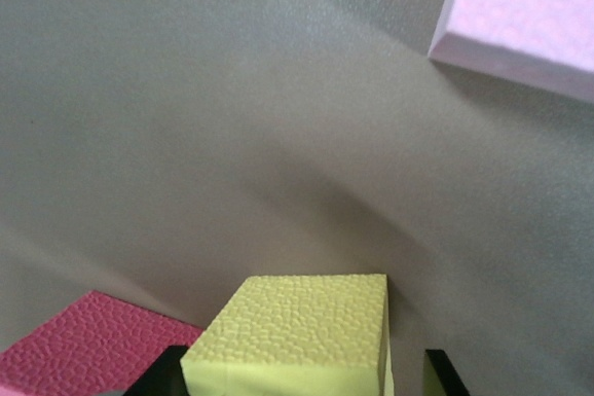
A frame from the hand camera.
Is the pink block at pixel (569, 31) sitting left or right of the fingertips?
Right.

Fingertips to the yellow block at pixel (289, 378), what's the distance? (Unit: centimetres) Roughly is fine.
5 cm.

